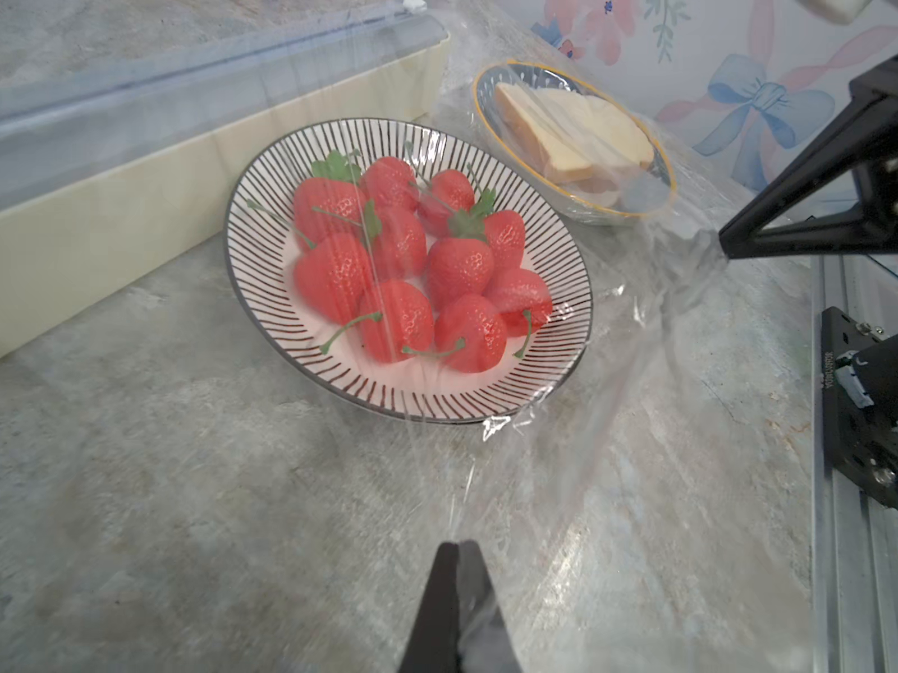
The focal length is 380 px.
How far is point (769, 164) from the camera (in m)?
0.529
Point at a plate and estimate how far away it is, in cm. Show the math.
Pixel: (412, 388)
Edge pixels: (236, 185), (580, 357)
Size in the image = sqrt((580 - 236)^2 + (357 - 185)^2) = 385 px
True size: about 19.8 cm
Depth = focal length * true size / size in the image = 380 * 19.8 / 385 = 19.5 cm
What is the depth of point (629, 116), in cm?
38.5
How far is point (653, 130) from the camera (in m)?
0.499
